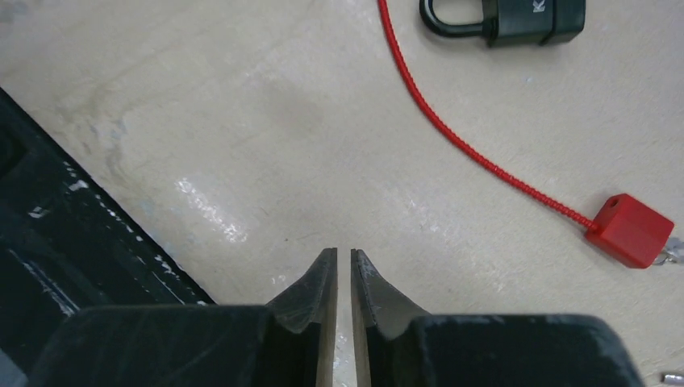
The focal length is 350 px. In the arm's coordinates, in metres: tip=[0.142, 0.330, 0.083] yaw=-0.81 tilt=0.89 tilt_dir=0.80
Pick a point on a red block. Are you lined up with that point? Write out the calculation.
Red block: pixel (630, 235)
Spot straight below the gripper: (350, 248)
Error right in the image ≈ 0.159 m
Error up in the image ≈ 0.007 m
Image right, in the arm's axes = (cos(yaw), sin(yaw)) = (cos(-0.81), sin(-0.81)) = (0.689, -0.724)
Image up, in the arm's axes = (-sin(yaw), cos(yaw)) = (0.724, 0.689)
Move = error right * image right + error up * image up = 0.159 * (0.689, -0.724) + 0.007 * (0.724, 0.689) = (0.115, -0.110) m
Target = tip + move = (0.142, 0.330) + (0.115, -0.110) = (0.257, 0.220) m
Length of the move = sqrt(0.115^2 + (-0.110)^2) = 0.159 m
Lined up (within 0.02 m)? 0.159 >= 0.02, so no
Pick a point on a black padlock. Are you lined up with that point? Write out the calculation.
Black padlock: pixel (542, 22)
Spot straight below the gripper: (350, 248)
Error right in the image ≈ 0.110 m
Error up in the image ≈ 0.127 m
Image right, in the arm's axes = (cos(yaw), sin(yaw)) = (cos(-0.81), sin(-0.81)) = (0.689, -0.724)
Image up, in the arm's axes = (-sin(yaw), cos(yaw)) = (0.724, 0.689)
Move = error right * image right + error up * image up = 0.110 * (0.689, -0.724) + 0.127 * (0.724, 0.689) = (0.168, 0.008) m
Target = tip + move = (0.142, 0.330) + (0.168, 0.008) = (0.310, 0.338) m
Length of the move = sqrt(0.168^2 + 0.008^2) = 0.168 m
Lined up (within 0.02 m)? 0.168 >= 0.02, so no
